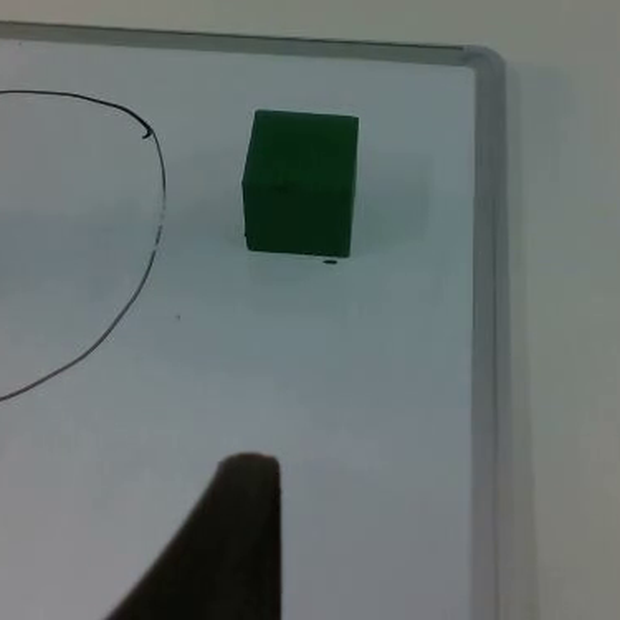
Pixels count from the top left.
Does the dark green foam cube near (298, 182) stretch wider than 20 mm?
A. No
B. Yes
B.
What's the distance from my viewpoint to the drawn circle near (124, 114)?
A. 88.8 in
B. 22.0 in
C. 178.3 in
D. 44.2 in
B.
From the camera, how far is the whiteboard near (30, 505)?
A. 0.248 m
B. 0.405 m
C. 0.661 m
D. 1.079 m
B.
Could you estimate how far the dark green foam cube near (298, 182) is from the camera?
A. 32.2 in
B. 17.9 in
B.
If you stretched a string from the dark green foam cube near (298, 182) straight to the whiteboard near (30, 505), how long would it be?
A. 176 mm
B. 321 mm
A.
